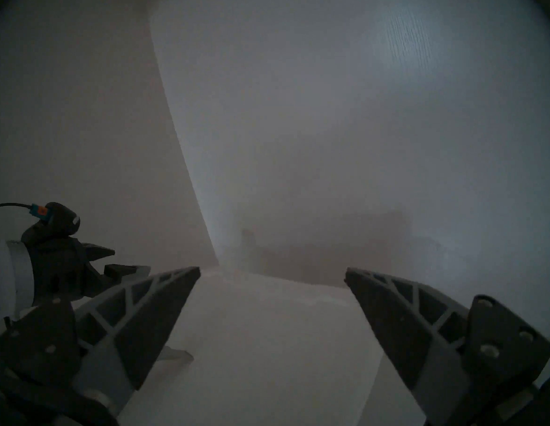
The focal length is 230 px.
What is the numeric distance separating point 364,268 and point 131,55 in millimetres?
685

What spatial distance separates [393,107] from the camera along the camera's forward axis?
0.981 ft

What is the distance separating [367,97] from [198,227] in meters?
0.49

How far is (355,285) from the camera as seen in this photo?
0.336 ft

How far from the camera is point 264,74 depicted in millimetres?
380

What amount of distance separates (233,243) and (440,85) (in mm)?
521

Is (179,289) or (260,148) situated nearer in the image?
(179,289)

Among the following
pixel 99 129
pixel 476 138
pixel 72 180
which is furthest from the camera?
pixel 99 129

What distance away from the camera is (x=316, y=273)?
479 mm

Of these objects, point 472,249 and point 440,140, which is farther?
point 472,249

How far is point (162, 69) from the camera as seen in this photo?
504 mm

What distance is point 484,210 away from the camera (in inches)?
10.98

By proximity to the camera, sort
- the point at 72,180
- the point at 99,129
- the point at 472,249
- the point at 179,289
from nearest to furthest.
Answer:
the point at 179,289 < the point at 472,249 < the point at 72,180 < the point at 99,129

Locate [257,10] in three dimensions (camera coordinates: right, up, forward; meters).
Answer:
(-0.031, 0.350, 0.341)

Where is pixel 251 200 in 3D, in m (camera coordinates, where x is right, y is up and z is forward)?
(-0.053, 0.027, 0.501)

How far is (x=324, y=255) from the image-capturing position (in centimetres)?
45.2

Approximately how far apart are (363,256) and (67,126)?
0.60 meters

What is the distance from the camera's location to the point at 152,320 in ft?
0.24

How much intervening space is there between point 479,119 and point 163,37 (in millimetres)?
649

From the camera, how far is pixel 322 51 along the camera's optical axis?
0.32 m

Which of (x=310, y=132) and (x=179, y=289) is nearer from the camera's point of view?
(x=179, y=289)

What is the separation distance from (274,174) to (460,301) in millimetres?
401

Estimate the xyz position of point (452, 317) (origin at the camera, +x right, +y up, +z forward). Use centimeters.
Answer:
(5.5, -3.3, 6.2)
